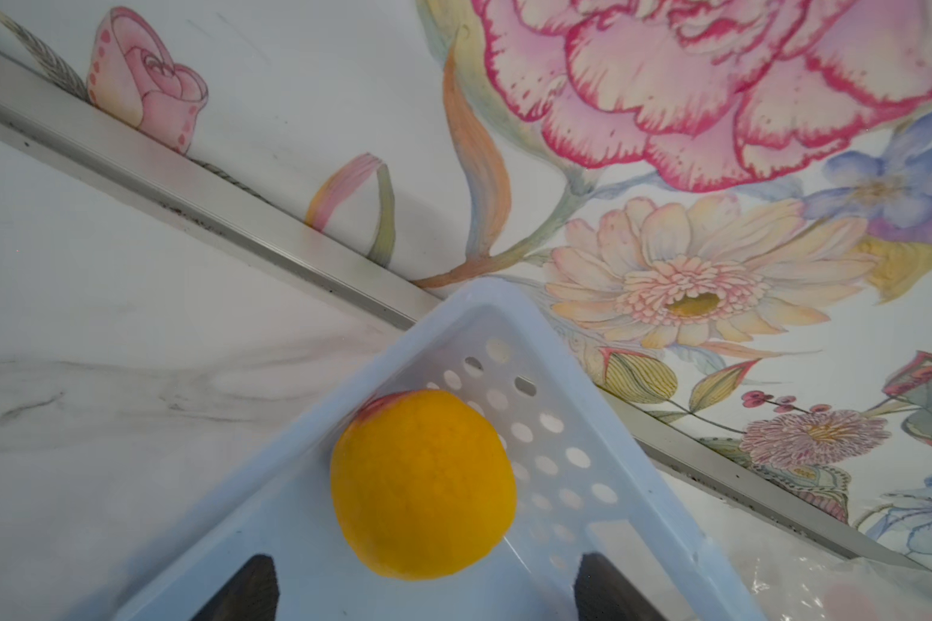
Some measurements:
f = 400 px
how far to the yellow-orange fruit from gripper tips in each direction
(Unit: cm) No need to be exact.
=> You'd move 0 cm left, 0 cm up and 3 cm forward.
